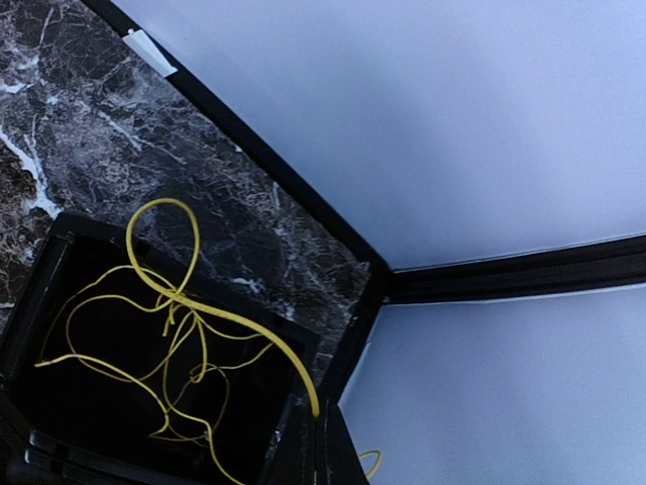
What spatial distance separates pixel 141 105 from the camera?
9.49 inches

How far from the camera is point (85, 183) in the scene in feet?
0.685

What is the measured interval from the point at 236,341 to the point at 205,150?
0.516ft

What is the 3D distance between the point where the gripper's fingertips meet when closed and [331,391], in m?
0.282

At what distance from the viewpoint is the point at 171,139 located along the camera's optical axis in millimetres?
255

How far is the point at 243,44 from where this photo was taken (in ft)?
0.803

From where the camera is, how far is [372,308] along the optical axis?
1.313 ft

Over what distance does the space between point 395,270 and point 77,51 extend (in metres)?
0.410

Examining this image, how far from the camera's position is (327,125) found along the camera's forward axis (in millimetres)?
284

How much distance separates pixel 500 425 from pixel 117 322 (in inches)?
12.05

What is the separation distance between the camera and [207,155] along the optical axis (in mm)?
272

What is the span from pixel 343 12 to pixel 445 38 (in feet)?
0.225

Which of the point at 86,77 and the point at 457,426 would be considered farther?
the point at 457,426

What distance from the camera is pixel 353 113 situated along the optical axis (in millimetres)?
261

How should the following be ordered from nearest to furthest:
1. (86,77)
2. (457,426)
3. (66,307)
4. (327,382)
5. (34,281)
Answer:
(34,281)
(66,307)
(86,77)
(457,426)
(327,382)

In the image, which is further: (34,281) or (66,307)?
(66,307)

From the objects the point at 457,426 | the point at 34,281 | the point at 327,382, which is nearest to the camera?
the point at 34,281

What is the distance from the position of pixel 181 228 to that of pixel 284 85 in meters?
0.142

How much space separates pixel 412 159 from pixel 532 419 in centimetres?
23.7

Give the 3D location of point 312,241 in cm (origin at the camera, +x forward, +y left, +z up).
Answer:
(32.6, 0.1, 0.1)

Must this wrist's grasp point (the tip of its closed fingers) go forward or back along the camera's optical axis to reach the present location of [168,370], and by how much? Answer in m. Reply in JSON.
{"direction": "forward", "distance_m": 0.130}

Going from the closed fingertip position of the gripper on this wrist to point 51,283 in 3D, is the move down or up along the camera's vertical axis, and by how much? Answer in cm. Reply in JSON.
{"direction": "up", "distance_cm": 2.9}

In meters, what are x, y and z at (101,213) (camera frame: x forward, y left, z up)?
(0.214, 0.151, 0.021)

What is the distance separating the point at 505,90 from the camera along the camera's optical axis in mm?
186

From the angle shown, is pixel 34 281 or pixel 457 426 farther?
pixel 457 426

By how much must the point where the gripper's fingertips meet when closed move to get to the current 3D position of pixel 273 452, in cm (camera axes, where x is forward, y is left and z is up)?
(9.1, 2.5, -7.6)

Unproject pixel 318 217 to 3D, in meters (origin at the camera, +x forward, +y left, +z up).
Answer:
(0.349, -0.005, 0.026)
